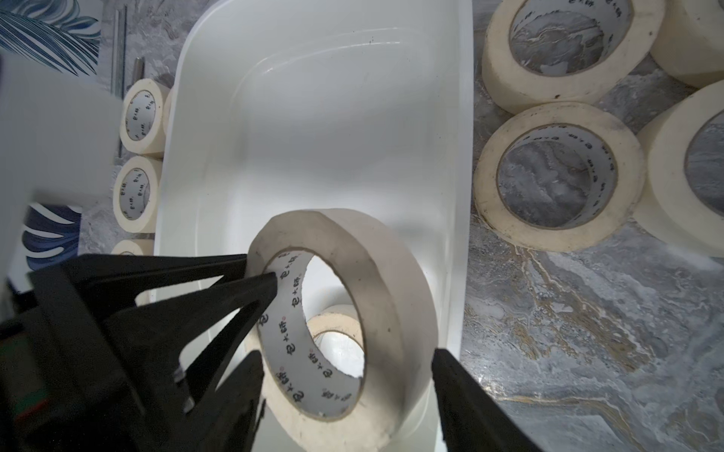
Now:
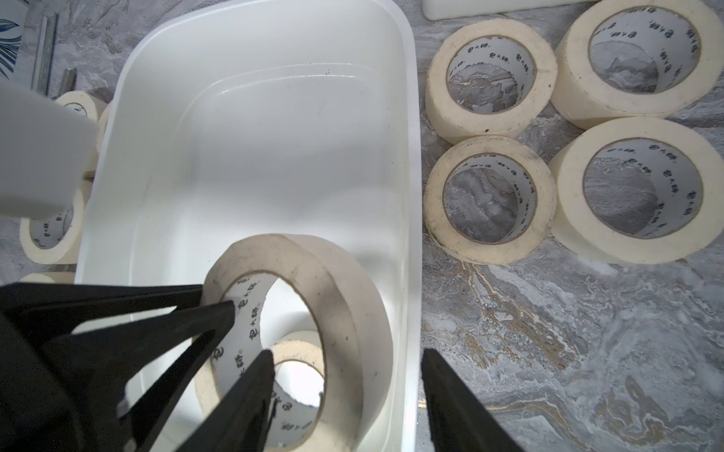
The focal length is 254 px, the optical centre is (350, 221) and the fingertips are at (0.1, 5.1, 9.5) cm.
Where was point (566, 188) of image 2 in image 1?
[661, 165]
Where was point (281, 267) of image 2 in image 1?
[320, 247]
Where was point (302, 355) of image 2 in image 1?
[343, 327]
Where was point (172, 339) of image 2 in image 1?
[218, 313]
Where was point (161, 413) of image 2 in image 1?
[214, 375]
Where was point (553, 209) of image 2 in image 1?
[639, 189]
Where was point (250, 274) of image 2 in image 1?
[290, 249]
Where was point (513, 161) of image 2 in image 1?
[588, 132]
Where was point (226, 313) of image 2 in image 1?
[268, 286]
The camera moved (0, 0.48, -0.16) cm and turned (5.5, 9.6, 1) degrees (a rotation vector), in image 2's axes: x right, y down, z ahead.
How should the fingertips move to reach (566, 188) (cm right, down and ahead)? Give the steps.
Match in image 1: (661, 165)
Lens distortion: small
Without the rotation = (661, 165) rotated by (-5.5, -9.6, -1) degrees = (568, 193)
Disparity in y = 193 - 188 = 5 px, too small to triangulate
Depth by eye ≈ 22.5 cm
Right of the camera ≈ 19.3 cm
Down from the camera ≈ -2.7 cm
Offset = (right, down, depth) - fingertips = (19.3, -2.7, 22.5) - (0.1, 5.1, 9.5) = (19.2, -7.8, 13.0) cm
If I closed now, would that point be between the fingertips? no
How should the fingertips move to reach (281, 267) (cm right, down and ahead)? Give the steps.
Match in image 1: (320, 247)
Lens distortion: small
Without the rotation = (320, 247) rotated by (-5.5, -9.6, -1) degrees = (275, 274)
Disparity in y = 274 - 267 = 7 px, too small to triangulate
Depth by eye ≈ 12.8 cm
Right of the camera = (x - centre x) × depth / focal length = (281 - 350) × 12.8 / 254 = -3.5 cm
Down from the camera = (y - centre y) × depth / focal length = (267 - 221) × 12.8 / 254 = 2.3 cm
Offset = (right, down, depth) - fingertips = (-3.5, 2.3, 12.8) - (0.1, 5.1, 9.5) = (-3.6, -2.8, 3.3) cm
If I closed now, would that point be between the fingertips? no
